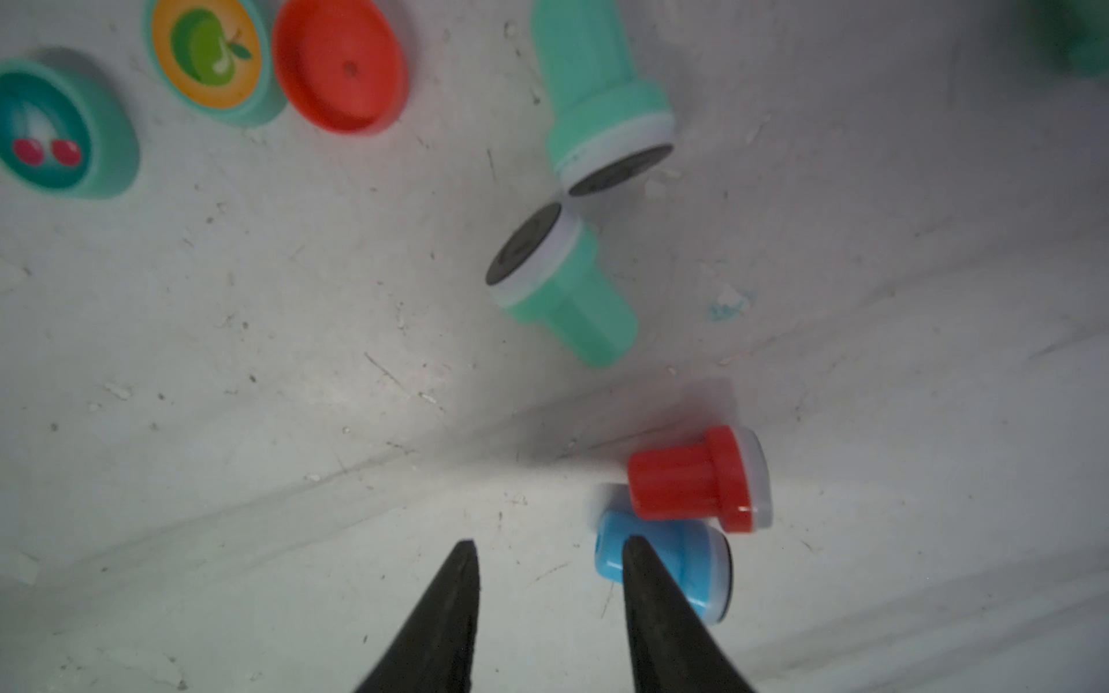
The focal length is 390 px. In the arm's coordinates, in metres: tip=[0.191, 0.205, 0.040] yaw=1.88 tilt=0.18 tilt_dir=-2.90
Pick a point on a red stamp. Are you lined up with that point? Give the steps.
Red stamp: at (697, 480)
Spot straight below the gripper: (549, 482)
Offset right in the image ≈ 0.040 m
Offset up in the image ≈ 0.011 m
Image right, in the arm's axes = (cos(yaw), sin(yaw)) = (cos(1.88), sin(1.88)) = (-0.304, 0.953)
Image up, in the arm's axes = (-sin(yaw), cos(yaw)) = (-0.953, -0.304)
Move = offset right × image right + offset up × image up = 0.040 × (-0.304, 0.953) + 0.011 × (-0.953, -0.304) = (-0.023, 0.035) m
New position = tip + move = (0.191, 0.205) + (-0.023, 0.035) = (0.168, 0.240) m
Distance to move = √((-0.023)² + 0.035²) = 0.042 m
Lined up (within 0.02 m)? 0.042 ≥ 0.02, so no
